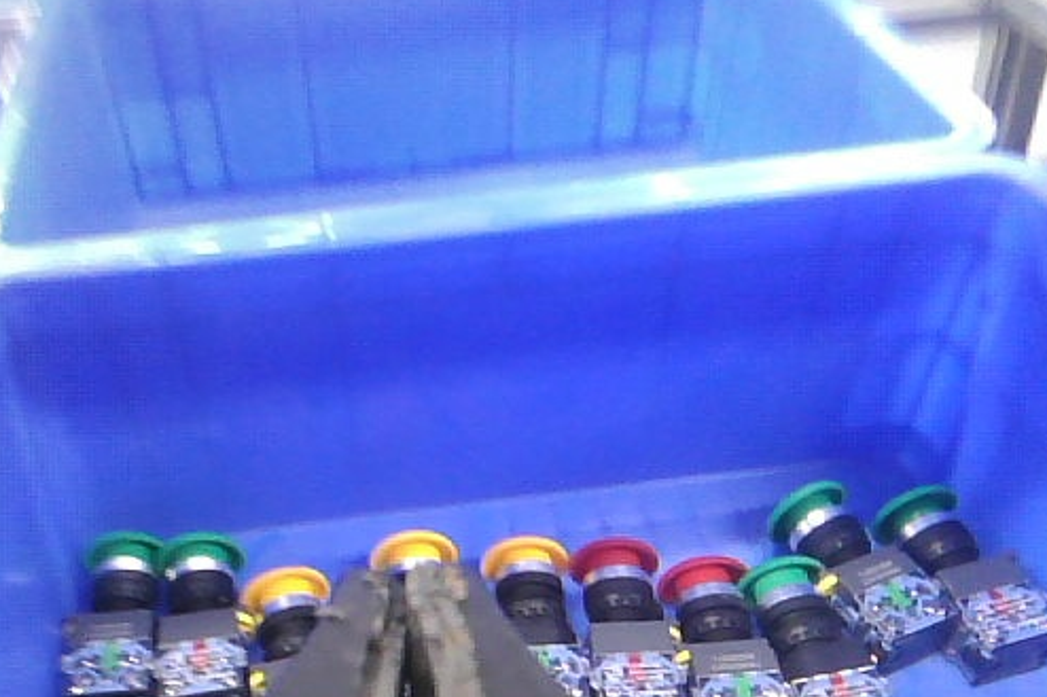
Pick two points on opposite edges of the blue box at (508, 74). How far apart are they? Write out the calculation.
True size ≈ 41.6 cm
Edges: (6, 117), (895, 42)
Size in the image = sqrt((895 - 6)^2 + (117 - 42)^2) = 892 px
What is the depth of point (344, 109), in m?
0.674
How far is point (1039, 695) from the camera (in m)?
0.411
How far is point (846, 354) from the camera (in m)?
0.459
